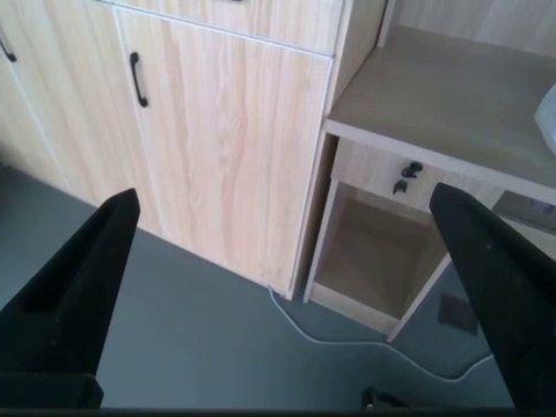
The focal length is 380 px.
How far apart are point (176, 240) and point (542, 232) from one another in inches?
36.50

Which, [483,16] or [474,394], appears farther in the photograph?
[474,394]

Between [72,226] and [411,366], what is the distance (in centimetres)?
117.8

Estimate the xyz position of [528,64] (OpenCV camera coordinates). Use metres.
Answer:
(0.540, -0.312, 0.862)

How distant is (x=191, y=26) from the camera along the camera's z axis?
2.186 feet

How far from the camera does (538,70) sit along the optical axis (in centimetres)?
85.0

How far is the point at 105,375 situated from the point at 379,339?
2.588 ft

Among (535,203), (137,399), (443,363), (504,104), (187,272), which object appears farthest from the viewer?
(187,272)

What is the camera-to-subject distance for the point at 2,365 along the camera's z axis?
0.07m

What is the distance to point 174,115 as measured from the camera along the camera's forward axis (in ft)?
2.71

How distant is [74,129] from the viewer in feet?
3.32

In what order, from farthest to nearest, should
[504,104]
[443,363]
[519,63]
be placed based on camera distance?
[443,363], [519,63], [504,104]

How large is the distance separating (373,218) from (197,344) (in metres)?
0.69

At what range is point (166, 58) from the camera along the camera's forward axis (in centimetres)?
73.2

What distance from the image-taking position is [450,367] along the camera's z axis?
1091mm

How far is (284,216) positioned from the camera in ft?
2.96

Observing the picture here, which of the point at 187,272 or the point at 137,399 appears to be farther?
the point at 187,272

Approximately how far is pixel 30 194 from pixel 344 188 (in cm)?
118.5

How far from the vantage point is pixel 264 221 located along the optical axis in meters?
0.94

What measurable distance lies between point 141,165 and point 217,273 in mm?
437

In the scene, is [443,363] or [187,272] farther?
[187,272]

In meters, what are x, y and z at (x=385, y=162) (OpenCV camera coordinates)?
(0.195, -0.082, 0.711)

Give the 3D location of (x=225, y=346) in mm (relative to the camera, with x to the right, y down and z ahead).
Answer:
(-154, 406, 1079)
